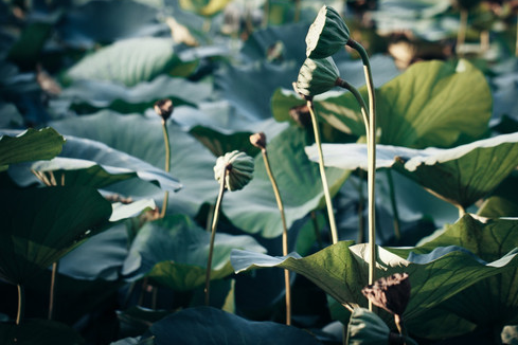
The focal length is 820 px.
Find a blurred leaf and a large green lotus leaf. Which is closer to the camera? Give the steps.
Blurred leaf: pixel (93, 166), depth ≈ 169.6 cm
Large green lotus leaf: pixel (354, 271), depth ≈ 146.4 cm
Compare the depths: 146.4 < 169.6
Closer to the camera: large green lotus leaf
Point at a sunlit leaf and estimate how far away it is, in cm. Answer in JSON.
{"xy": [181, 253], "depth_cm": 194.0}
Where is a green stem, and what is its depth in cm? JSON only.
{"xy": [369, 158], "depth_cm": 138.1}
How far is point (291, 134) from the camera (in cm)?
225.2
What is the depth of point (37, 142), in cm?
155.6
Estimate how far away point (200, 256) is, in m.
1.931
